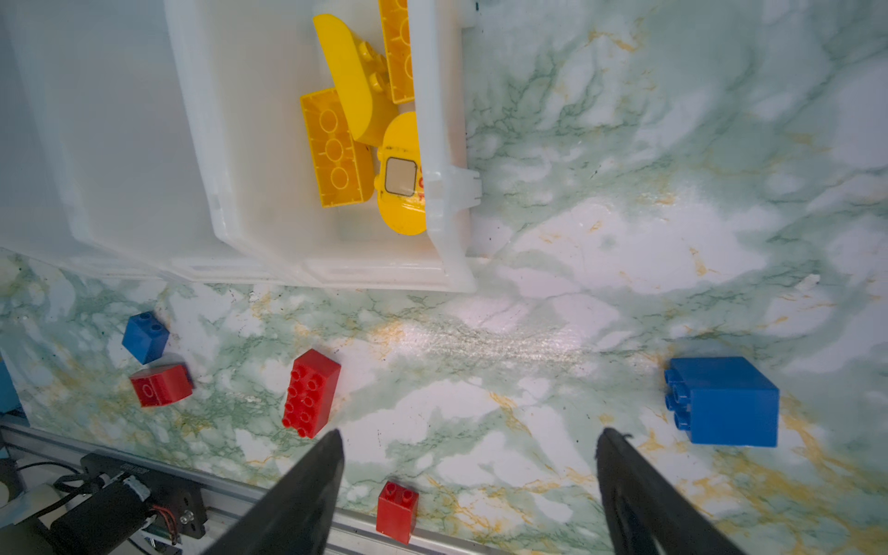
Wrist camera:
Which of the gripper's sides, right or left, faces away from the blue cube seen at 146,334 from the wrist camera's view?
Right

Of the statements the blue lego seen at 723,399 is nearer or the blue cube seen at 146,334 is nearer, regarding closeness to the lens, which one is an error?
The blue cube is nearer

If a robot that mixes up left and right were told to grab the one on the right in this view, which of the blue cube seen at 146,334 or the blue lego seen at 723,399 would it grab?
The blue cube

